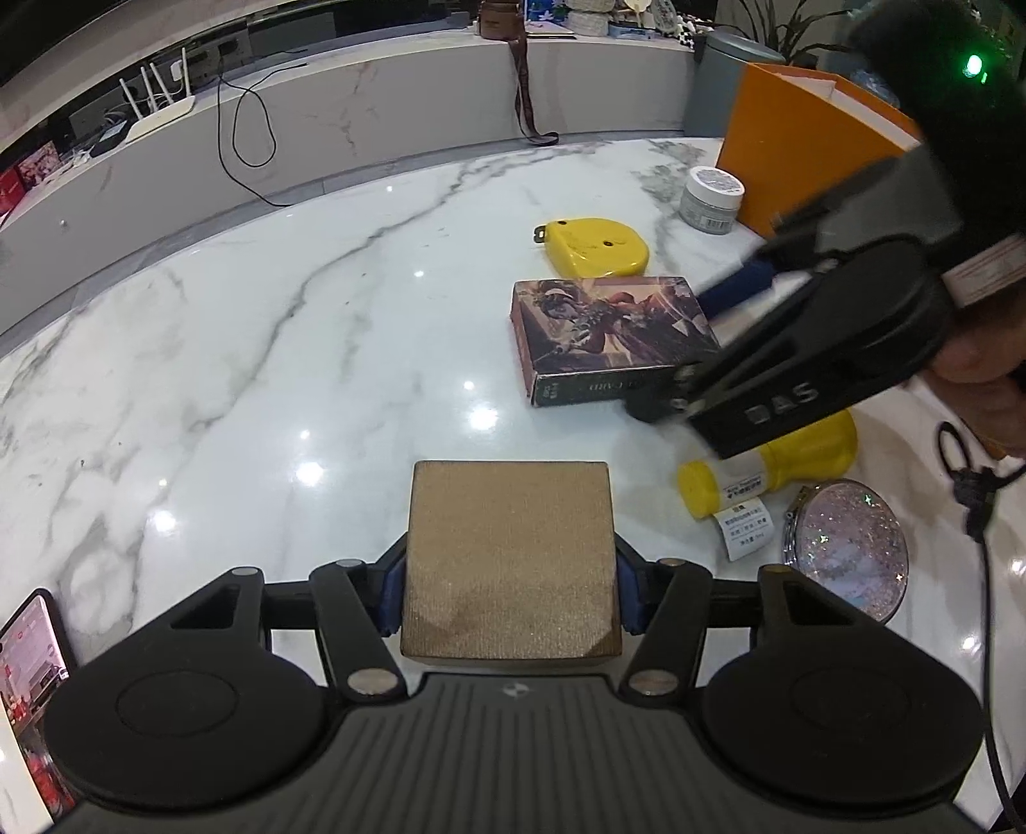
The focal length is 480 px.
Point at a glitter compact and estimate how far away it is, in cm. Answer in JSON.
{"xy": [843, 552], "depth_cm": 16.2}
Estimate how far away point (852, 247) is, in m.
0.111
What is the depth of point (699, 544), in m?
0.177
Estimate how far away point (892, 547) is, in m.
0.162
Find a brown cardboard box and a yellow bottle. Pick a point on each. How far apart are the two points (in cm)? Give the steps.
Brown cardboard box: pixel (513, 564), depth ≈ 12.2 cm
Yellow bottle: pixel (762, 468), depth ≈ 16.9 cm
Offset in the image plane ≈ 9.9 cm
Depth offset = 16.9 - 12.2 = 4.7 cm
Total distance = √(offset in the image plane² + depth offset²) = √(9.9² + 4.7²) = 11.0 cm
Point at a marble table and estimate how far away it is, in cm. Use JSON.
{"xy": [256, 359], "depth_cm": 22.2}
